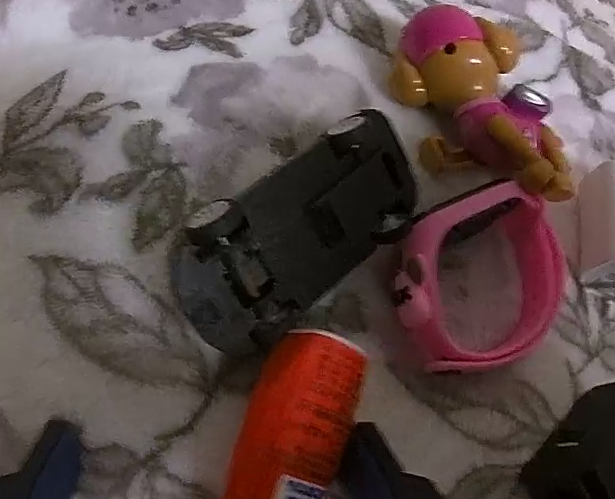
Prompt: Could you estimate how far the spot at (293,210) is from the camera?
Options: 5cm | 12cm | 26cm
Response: 12cm

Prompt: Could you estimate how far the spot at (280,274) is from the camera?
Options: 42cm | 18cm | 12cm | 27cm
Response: 12cm

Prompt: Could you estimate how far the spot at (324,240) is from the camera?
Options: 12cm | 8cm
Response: 12cm

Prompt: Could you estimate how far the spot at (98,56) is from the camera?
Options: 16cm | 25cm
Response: 16cm

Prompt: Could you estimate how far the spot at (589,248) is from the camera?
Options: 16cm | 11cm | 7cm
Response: 16cm

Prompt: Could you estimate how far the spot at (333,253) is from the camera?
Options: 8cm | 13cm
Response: 13cm

